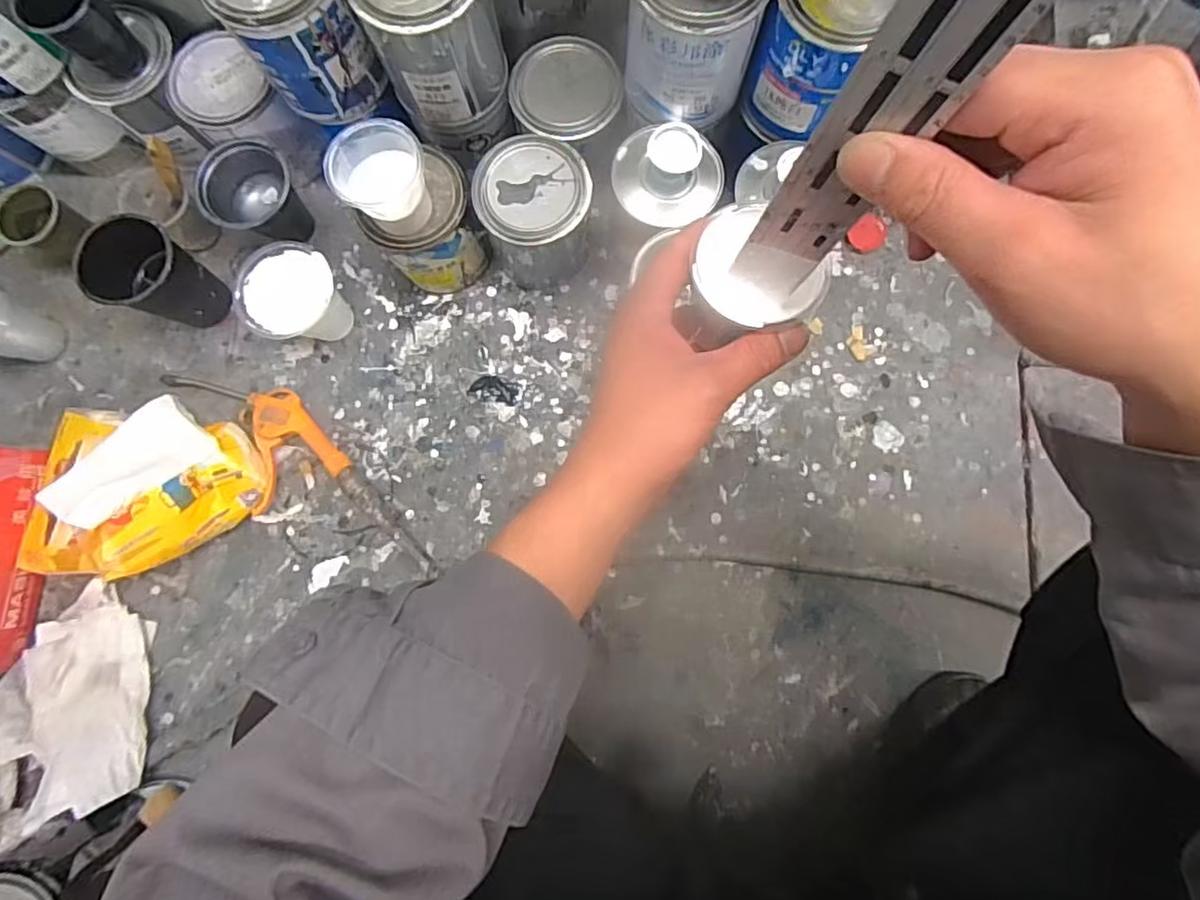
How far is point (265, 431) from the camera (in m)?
0.653
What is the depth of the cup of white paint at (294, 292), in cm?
65.1
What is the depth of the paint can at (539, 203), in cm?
64.6
